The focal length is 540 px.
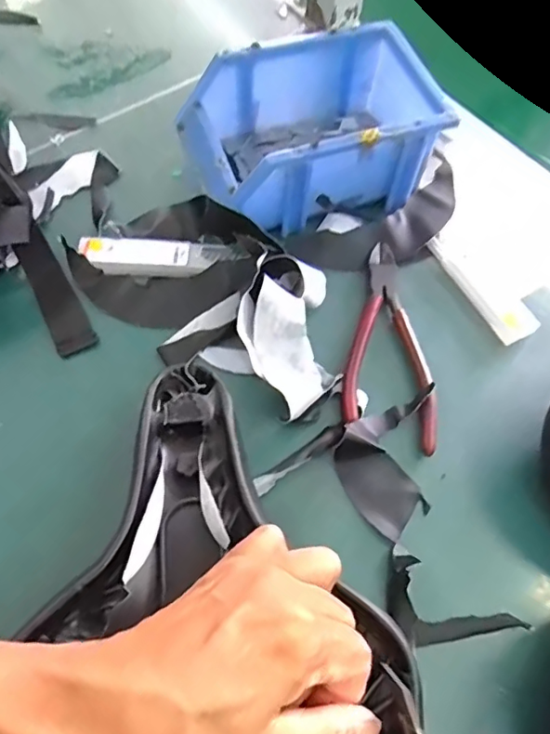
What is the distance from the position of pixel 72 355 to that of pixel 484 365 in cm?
28.4

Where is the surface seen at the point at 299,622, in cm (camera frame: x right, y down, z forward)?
(0.9, 8.9, 18.9)

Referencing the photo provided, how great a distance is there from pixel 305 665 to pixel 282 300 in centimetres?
22.1

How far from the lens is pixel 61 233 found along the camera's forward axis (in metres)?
0.394

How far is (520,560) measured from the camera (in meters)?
0.310

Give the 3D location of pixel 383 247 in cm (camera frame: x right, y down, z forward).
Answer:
(8.1, -9.0, 40.4)

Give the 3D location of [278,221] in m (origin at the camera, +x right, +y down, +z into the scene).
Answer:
(0.002, -0.109, 0.403)

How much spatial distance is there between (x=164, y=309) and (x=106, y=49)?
0.307 meters

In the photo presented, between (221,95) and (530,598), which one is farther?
(221,95)

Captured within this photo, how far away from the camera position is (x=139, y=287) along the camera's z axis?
38.7 cm

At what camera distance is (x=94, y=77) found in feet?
1.621

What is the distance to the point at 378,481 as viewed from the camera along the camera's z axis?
0.328 m

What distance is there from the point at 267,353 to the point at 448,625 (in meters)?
0.188

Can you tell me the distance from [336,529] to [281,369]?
0.102 meters

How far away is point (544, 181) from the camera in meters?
0.490

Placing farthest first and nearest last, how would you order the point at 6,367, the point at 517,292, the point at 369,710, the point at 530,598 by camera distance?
the point at 517,292 → the point at 6,367 → the point at 530,598 → the point at 369,710

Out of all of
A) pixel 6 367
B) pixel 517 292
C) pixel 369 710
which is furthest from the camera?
pixel 517 292

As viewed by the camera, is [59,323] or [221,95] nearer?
[59,323]

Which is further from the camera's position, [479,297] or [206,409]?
[479,297]

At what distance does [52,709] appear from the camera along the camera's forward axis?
16.7cm

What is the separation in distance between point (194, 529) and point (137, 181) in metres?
0.294

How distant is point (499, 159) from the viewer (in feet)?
1.592

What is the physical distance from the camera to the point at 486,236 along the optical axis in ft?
1.367
